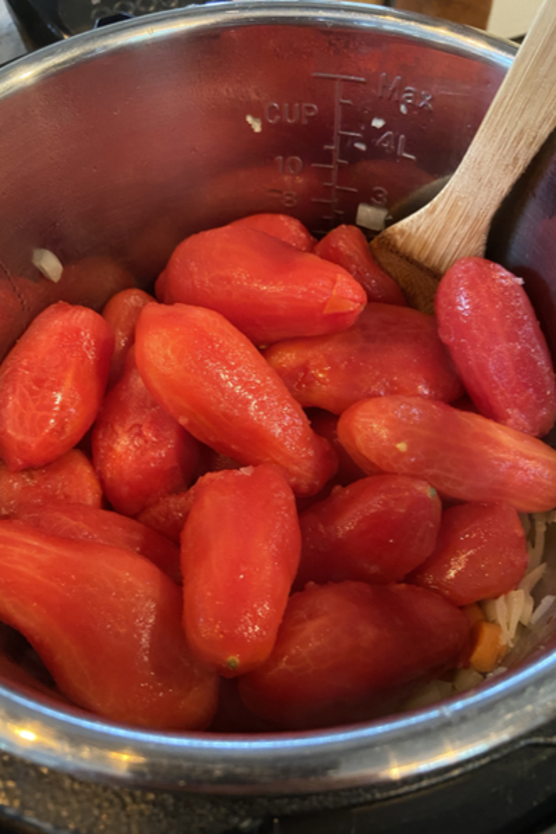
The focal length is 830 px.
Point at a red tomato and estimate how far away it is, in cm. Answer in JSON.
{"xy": [350, 652], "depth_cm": 24.9}
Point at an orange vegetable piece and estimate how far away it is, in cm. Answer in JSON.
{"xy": [487, 647], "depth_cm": 27.1}
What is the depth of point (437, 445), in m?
0.28
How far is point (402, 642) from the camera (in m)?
0.25
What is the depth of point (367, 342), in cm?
31.3
